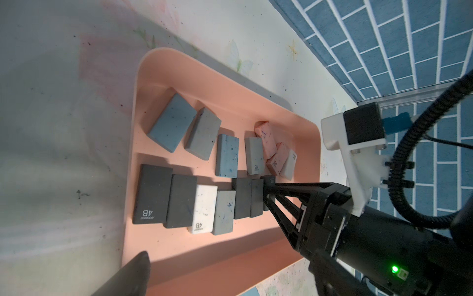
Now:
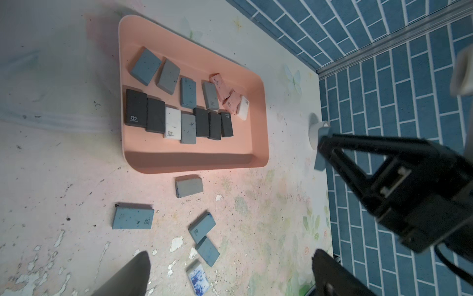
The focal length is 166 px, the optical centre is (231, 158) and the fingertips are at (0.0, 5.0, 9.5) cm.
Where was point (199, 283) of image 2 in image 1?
out of view
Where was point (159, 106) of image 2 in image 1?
[188, 186]
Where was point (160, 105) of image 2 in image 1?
[190, 185]
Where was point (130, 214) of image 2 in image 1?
out of view
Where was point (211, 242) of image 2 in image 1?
out of view
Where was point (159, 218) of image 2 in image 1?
out of view
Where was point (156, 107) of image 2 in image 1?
[184, 188]
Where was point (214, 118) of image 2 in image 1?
[257, 186]
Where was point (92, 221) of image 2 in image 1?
out of view
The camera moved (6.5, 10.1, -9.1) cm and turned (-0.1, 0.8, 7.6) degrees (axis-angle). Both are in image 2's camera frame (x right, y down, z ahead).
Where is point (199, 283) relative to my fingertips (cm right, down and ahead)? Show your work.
Match in image 1: out of view, so can't triangulate
Depth by eye ≈ 26.8 cm
Right of the camera ≈ -5.1 cm
Down from the camera ≈ 18.9 cm
From the fingertips = (right, down, depth) - fingertips = (-5.1, 18.9, 26.8) - (0.0, 5.0, 9.5) = (-5.1, 13.9, 17.3) cm
Between the fingers? no
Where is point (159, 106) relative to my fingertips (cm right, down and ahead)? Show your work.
Match in image 1: (188, 186)
Lens distortion: small
Corrected for the turn = (188, 186) rotated by (0.1, -0.8, -7.6) degrees = (190, 191)
Disparity in y = 191 - 106 = 85 px
Pixels from centre = 191 - 158 = 33 px
Depth = (focal length · move down - pixels from centre · move ahead) / disparity = (166 · 10.1 - 33 · (-9.1)) / 85 = (1676.6 - (-300.3)) / 85 = 1976.9 / 85 = 23.3 cm
Right of the camera ≈ -10.1 cm
Down from the camera ≈ -6.9 cm
From the fingertips = (right, down, depth) - fingertips = (-10.1, -6.9, 23.3) - (0.0, 5.0, 9.5) = (-10.1, -11.9, 13.8) cm
Between the fingers? no
